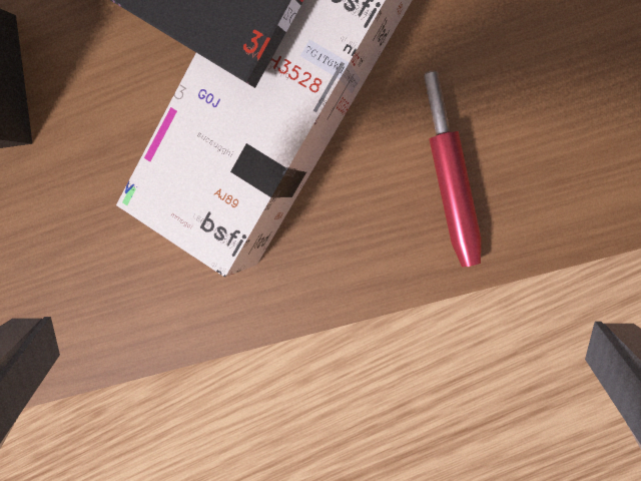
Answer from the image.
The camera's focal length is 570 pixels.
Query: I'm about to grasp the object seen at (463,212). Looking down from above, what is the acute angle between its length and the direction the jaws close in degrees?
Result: 77°
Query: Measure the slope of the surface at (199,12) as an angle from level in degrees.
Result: 15°
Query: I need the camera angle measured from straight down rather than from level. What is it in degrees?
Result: 12°
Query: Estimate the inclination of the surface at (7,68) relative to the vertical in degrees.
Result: 0°
